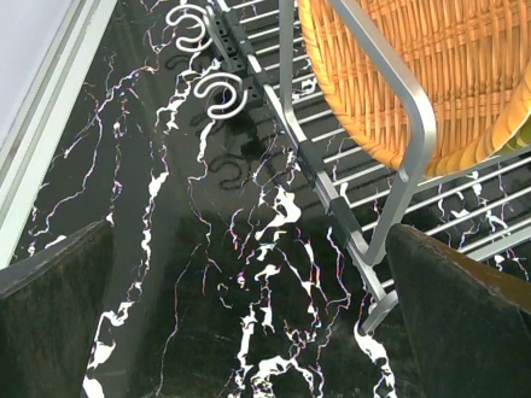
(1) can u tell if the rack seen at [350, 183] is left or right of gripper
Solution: right
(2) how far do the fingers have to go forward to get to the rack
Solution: 20.5 centimeters
